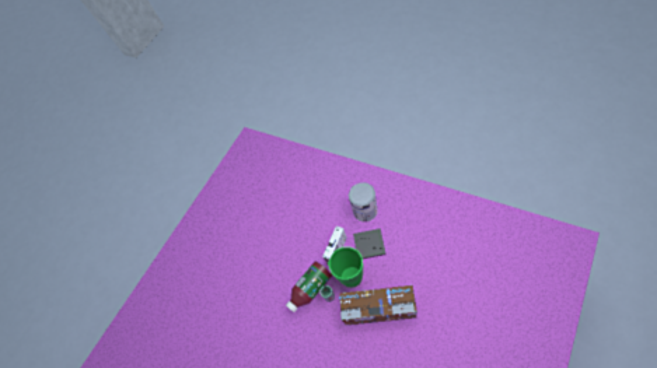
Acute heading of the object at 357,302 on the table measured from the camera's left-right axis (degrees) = 4
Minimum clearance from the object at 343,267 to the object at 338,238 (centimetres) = 1.9
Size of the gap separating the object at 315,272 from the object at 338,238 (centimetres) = 1.9
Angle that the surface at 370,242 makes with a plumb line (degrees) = 89
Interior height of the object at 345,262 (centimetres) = 11.7
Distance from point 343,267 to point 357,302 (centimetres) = 13.5
